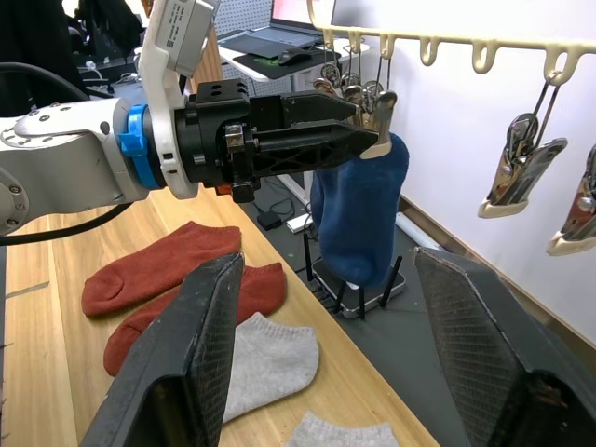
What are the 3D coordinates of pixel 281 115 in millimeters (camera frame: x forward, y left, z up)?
(230, 10, 68)

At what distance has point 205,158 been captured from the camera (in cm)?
20.3

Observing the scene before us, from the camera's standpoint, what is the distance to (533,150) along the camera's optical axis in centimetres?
19.7

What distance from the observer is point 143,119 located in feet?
0.671

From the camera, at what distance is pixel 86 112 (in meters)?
0.201

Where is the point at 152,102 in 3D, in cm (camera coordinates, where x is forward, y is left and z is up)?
(19.1, 7.7, 6.3)

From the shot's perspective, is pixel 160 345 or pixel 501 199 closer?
pixel 160 345

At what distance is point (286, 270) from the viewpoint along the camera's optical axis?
42.5cm

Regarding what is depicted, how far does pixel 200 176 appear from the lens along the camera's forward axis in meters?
0.212

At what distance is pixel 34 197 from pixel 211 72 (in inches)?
16.01

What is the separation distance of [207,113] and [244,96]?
0.024 m

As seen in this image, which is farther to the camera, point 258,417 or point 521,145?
point 258,417

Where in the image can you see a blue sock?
(358, 219)

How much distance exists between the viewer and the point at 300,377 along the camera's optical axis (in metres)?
0.323

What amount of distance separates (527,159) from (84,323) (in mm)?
432

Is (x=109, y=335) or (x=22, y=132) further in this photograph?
(x=109, y=335)

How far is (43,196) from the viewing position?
0.200 m

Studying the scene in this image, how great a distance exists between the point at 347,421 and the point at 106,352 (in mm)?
239
